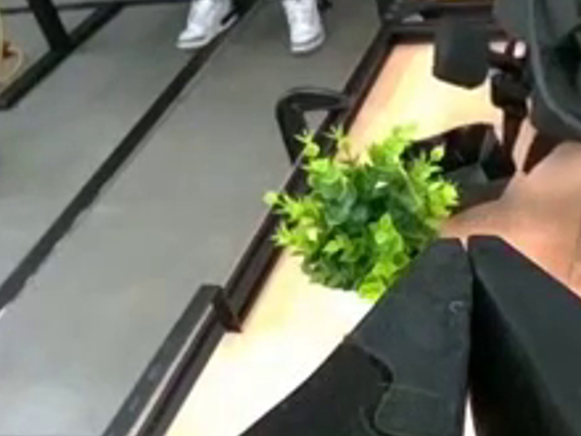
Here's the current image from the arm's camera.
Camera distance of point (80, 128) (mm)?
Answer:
2541
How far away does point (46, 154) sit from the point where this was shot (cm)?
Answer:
246.1
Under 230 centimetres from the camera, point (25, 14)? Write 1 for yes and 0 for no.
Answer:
0
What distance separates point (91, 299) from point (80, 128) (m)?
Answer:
0.790
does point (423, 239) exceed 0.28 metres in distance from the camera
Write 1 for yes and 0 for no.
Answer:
1
